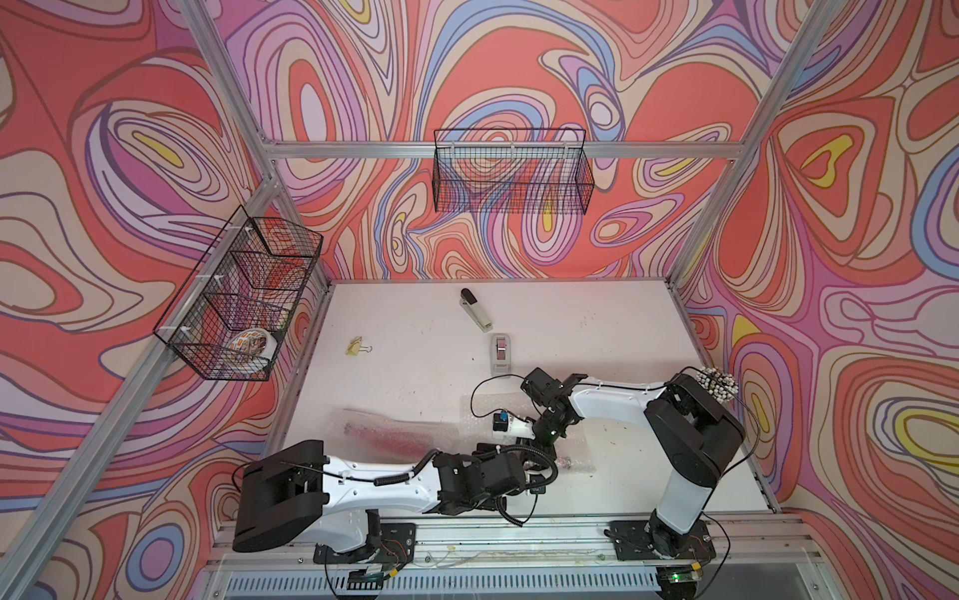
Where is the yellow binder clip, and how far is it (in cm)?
(355, 346), 104.0 cm
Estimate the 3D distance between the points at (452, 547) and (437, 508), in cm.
26.6
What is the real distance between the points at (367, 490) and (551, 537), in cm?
47.8
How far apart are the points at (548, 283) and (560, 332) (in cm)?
23.1
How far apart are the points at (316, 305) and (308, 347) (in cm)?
18.3
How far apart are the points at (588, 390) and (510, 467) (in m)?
0.187
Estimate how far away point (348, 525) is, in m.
0.578
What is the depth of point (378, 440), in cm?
83.4
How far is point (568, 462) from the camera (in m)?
0.810
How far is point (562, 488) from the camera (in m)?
0.819
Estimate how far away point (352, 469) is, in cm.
47.5
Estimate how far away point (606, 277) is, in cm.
126.3
